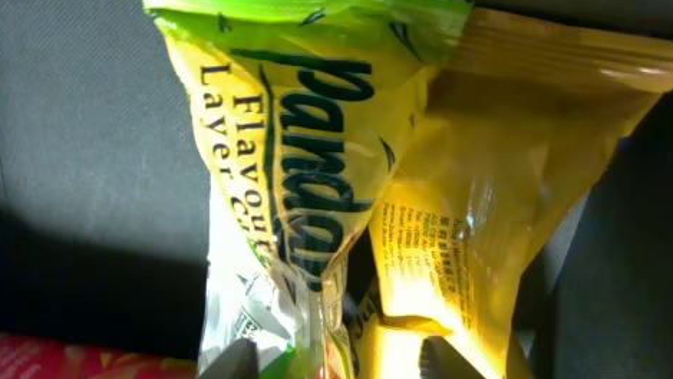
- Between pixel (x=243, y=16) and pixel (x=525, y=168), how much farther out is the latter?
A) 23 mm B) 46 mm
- A
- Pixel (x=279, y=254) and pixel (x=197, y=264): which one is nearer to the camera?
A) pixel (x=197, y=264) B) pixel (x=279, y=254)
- B
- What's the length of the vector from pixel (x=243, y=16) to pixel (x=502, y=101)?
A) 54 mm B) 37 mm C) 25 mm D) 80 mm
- A
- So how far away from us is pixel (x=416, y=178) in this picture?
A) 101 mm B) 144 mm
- A
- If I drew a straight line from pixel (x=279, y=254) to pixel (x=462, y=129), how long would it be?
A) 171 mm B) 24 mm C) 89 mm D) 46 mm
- D
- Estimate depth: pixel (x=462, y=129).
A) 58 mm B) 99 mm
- B
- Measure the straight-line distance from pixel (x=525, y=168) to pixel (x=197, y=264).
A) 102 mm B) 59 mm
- A
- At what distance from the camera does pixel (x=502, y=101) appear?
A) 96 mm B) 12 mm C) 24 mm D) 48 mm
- A
